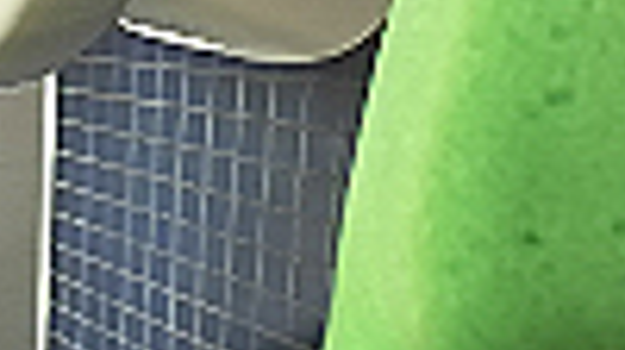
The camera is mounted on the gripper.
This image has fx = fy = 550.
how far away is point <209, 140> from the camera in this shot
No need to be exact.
72 cm
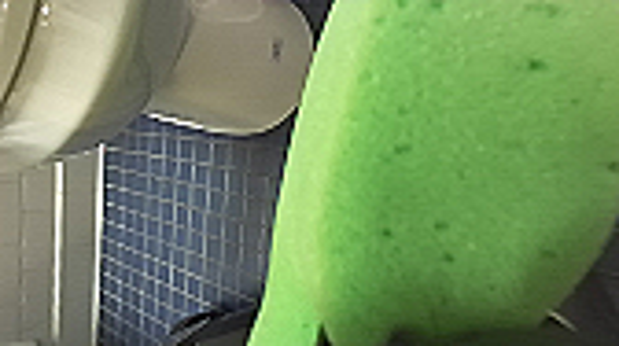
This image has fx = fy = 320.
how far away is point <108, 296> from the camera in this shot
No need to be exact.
90 cm
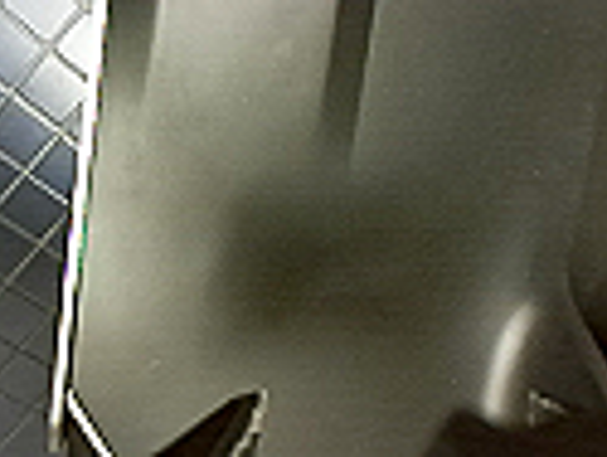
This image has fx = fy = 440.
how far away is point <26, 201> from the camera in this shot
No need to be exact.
44 cm
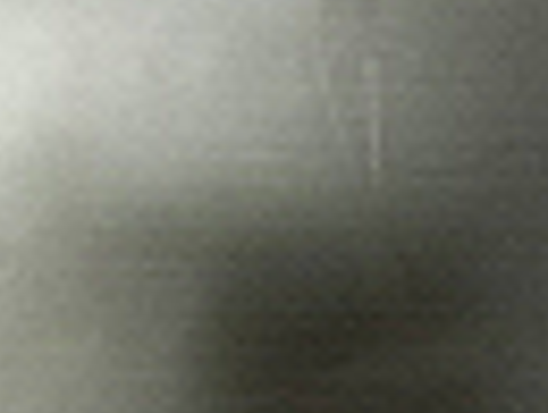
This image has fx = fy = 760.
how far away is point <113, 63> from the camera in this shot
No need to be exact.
18 cm
